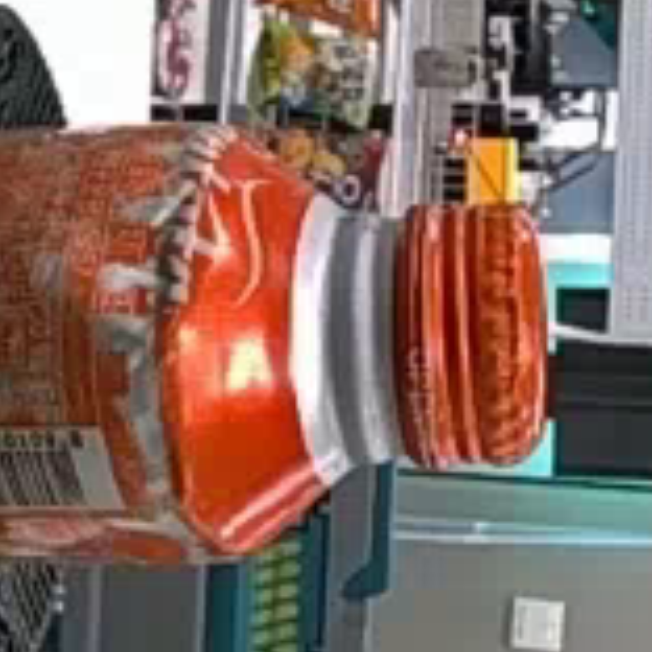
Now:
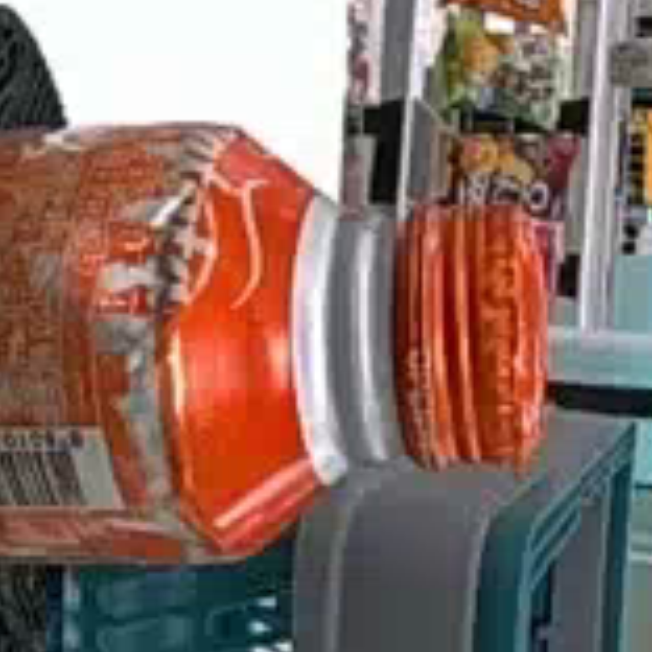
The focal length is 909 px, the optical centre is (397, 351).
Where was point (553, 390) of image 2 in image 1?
hidden
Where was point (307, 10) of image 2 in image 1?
out of view
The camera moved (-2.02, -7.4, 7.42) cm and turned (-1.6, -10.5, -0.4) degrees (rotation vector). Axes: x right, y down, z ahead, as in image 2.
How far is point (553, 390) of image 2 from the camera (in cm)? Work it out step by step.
Same point in image 1: hidden, so can't triangulate
Depth ≈ 148.4 cm
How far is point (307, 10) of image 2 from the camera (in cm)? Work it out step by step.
Same point in image 1: out of view, so can't triangulate
Depth ≈ 64.2 cm
